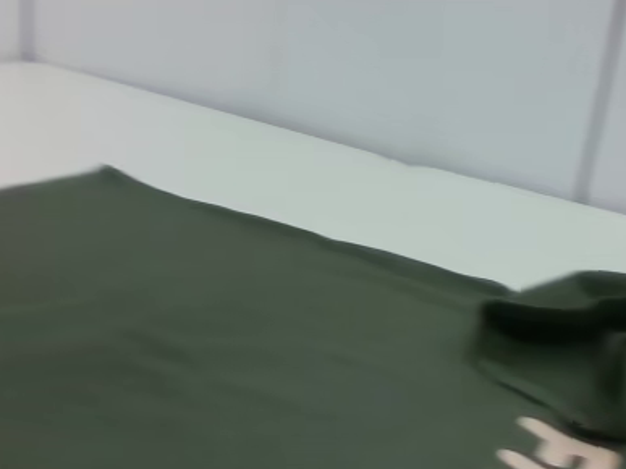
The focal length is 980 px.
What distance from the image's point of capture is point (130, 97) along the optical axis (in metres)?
1.20

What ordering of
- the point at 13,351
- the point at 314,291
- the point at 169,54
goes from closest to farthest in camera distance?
1. the point at 13,351
2. the point at 314,291
3. the point at 169,54

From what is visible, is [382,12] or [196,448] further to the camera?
[382,12]

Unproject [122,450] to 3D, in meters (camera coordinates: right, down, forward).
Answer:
(-0.084, 0.095, 0.427)

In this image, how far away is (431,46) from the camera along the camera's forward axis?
104.7 centimetres

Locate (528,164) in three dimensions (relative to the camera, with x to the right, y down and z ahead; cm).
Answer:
(21.7, -7.1, 101.2)

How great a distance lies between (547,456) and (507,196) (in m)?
0.53

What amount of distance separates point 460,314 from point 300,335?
12.0 cm

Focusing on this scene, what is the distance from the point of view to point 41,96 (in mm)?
1146

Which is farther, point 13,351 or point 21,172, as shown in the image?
point 21,172

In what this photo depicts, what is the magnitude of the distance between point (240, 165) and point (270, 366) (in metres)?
0.46

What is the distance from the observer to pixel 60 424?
442 mm

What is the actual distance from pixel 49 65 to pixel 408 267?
2.597 ft

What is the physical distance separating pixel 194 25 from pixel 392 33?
274 millimetres

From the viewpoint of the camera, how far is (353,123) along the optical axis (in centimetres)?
111.7

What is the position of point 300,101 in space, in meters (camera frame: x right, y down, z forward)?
(-0.015, -0.155, 1.152)

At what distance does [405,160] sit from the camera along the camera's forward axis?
108.5cm

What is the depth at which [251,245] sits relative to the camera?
727 millimetres

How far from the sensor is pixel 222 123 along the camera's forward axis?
44.85 inches

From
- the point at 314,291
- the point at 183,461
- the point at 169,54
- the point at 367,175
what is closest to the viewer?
the point at 183,461

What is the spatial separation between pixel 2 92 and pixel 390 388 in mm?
776

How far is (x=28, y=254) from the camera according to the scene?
0.65 metres

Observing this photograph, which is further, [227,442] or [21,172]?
[21,172]
